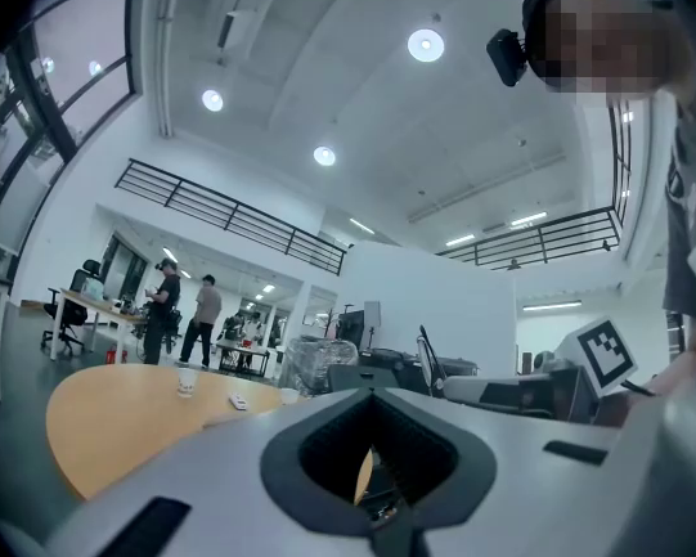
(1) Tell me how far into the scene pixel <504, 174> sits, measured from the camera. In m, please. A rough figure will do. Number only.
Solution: 3.73
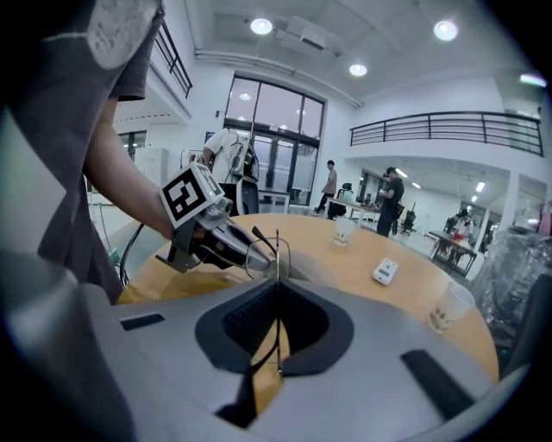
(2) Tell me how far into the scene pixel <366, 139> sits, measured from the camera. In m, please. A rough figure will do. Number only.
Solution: 3.66
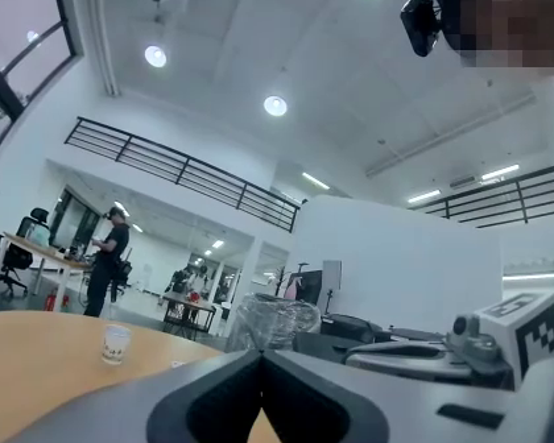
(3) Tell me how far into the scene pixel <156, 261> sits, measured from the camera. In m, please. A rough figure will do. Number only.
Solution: 5.83
